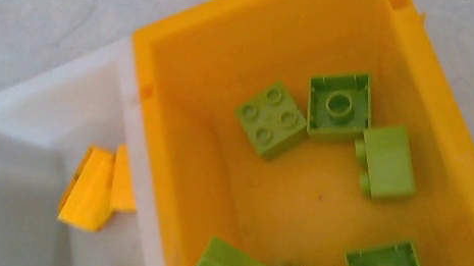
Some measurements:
[request] Would pushing the corner green brick seen at (272, 122) to the left, as seen from the camera, move it toward the lime green brick seen at (381, 150)?
[reply] No
[request] To slip past the orange bin seen at (336, 15) without contact, should the gripper travel along the right or left part of the frame?
[reply] Left
[request] Suppose a tracker confused the two and placed the lime green brick seen at (381, 150) at the corner green brick seen at (272, 122)'s location. In the image, is its error toward the left or right?
[reply] Left
